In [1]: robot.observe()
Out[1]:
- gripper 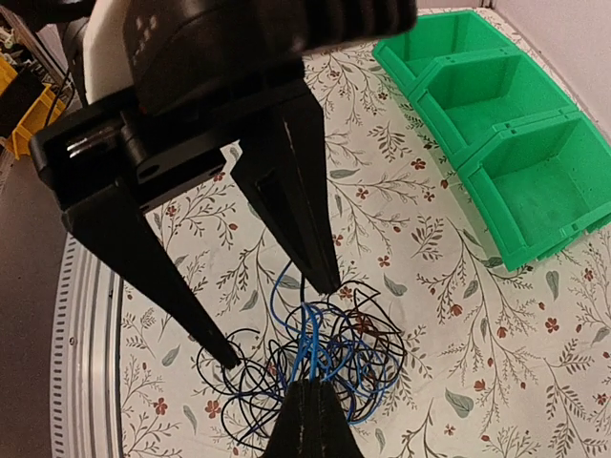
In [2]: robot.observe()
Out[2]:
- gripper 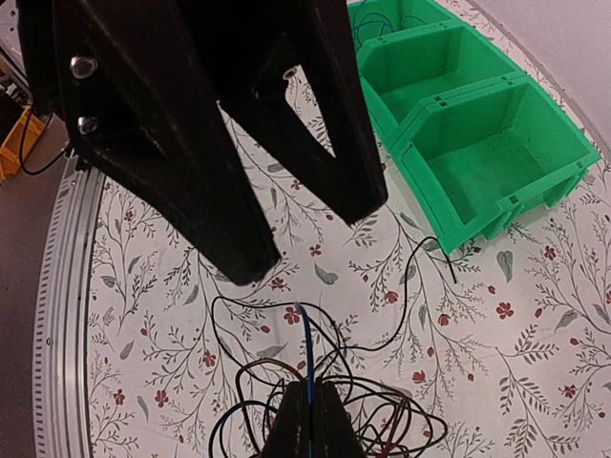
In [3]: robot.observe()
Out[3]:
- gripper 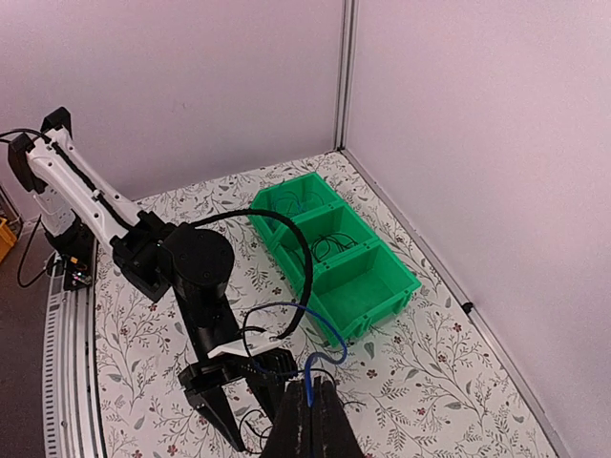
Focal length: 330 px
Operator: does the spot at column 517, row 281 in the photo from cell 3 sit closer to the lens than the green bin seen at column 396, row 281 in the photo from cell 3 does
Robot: yes
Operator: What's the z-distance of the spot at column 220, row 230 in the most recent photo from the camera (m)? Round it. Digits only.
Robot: 0.72
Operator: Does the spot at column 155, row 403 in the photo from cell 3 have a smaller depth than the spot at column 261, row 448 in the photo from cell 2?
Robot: no
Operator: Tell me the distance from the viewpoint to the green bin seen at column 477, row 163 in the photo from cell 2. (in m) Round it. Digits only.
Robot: 0.32
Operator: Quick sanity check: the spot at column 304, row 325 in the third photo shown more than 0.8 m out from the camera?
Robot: no
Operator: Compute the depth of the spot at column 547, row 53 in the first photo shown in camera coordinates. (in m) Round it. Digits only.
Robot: 0.44
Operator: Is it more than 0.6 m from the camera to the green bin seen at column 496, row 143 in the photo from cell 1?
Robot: no
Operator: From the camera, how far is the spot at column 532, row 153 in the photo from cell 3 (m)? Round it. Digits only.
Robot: 0.39
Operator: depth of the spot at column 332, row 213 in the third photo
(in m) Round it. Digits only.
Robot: 0.66
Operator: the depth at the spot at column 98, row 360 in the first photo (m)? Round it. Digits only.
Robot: 0.32
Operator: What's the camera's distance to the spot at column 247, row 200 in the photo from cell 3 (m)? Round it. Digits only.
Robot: 0.79
